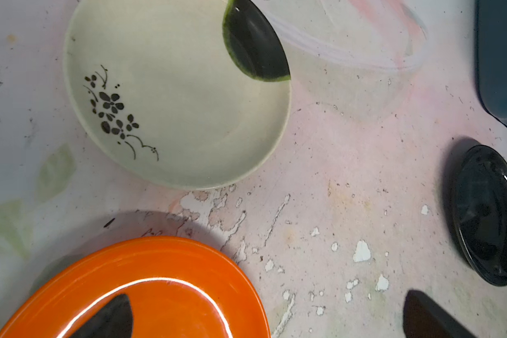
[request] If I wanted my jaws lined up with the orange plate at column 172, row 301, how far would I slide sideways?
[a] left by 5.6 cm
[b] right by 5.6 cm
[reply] a
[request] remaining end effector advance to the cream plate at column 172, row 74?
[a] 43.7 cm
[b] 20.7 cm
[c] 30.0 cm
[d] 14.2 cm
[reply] d
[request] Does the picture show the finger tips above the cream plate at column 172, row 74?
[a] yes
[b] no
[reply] b
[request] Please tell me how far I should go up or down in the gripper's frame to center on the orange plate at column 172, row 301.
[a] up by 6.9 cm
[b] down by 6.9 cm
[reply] b
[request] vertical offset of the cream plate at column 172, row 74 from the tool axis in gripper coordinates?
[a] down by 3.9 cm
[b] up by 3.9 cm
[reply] b
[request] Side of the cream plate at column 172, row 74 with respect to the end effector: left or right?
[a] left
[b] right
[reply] a
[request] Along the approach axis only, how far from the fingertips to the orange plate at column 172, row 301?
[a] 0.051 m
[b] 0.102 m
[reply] a
